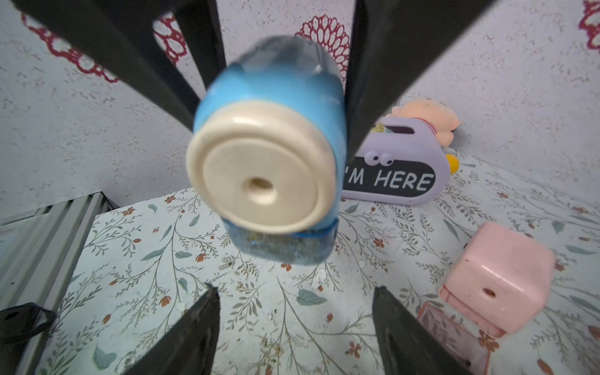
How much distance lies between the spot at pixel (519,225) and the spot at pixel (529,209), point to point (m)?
0.049 m
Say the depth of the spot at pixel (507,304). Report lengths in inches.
6.4 in
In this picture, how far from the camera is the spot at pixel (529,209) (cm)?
32.5 cm
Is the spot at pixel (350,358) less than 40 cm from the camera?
yep
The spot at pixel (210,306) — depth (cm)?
9.3 cm
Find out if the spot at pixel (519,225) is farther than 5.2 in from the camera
yep
